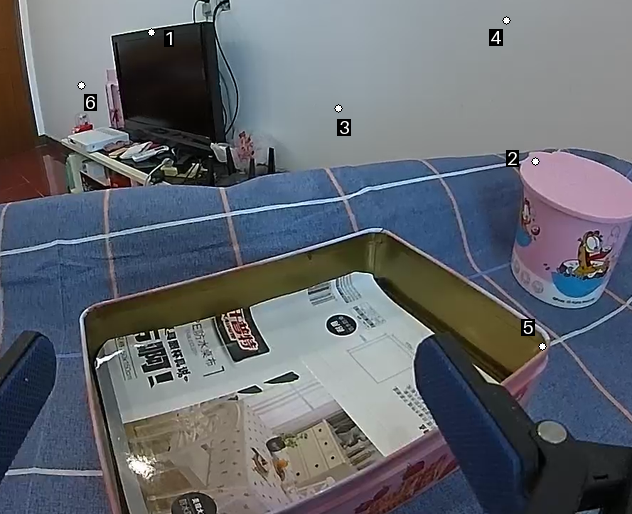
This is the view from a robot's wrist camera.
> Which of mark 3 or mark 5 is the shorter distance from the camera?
mark 5
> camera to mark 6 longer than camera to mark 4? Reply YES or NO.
YES
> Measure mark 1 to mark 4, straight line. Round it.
4 ft
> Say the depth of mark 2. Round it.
1 ft
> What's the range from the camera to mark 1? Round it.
5 ft
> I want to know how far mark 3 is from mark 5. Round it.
4 ft
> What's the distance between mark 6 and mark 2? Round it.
10 ft
